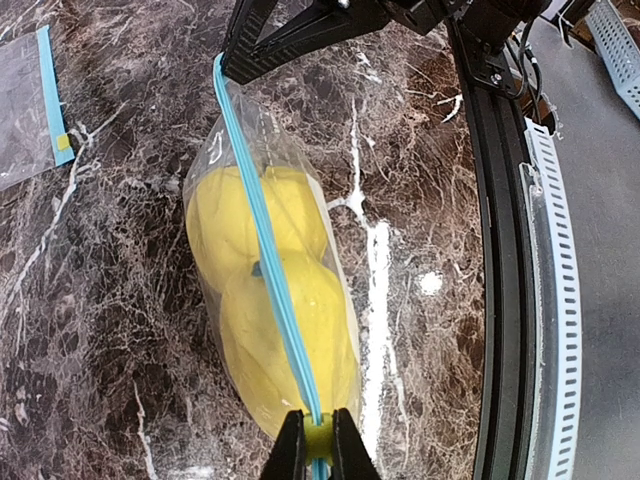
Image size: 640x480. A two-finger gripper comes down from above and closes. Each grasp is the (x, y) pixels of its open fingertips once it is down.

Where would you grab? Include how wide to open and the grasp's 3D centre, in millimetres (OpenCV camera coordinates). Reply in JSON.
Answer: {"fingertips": [[36, 119], [71, 98]], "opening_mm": 38, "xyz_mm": [-229, -118, 228]}

